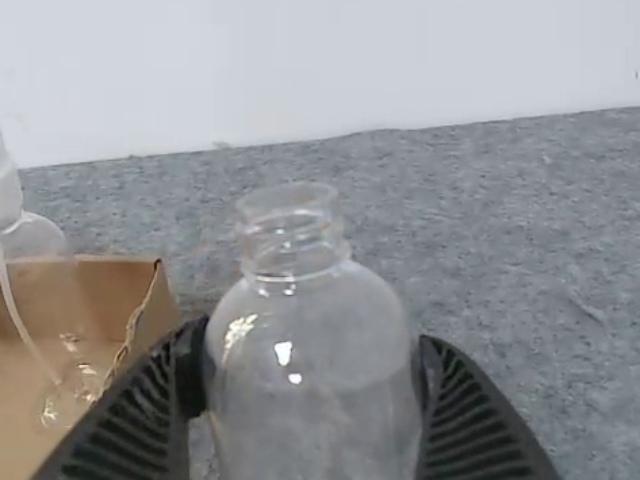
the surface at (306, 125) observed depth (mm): 486
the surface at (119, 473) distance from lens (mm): 90
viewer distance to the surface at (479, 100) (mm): 482
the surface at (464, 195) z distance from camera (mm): 403
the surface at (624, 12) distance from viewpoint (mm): 447
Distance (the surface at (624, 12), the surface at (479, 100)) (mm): 120
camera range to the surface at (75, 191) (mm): 444
